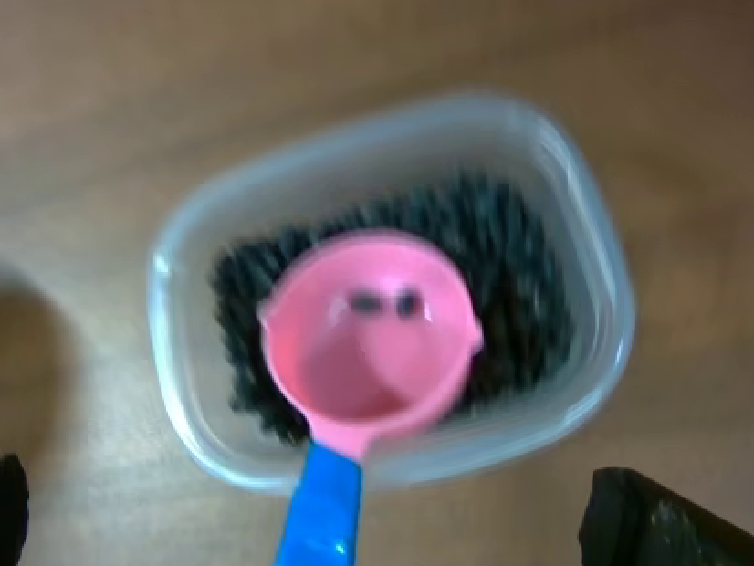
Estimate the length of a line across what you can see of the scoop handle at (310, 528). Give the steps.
Actual size ≈ 2.3 cm
Endpoints: (285, 524), (357, 538)
Size in pixels = √((357 - 285)² + (538 - 524)²) = 73 px
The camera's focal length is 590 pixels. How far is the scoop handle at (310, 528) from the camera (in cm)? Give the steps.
Depth = focal length · actual size / size in pixels = 590 · 2.3 / 73 = 18.6 cm
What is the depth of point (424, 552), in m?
0.25
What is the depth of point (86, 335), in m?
0.32
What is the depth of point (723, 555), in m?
0.07
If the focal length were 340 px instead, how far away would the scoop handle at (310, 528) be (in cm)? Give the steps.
Depth = focal length · actual size / size in pixels = 340 · 2.3 / 73 = 10.7 cm
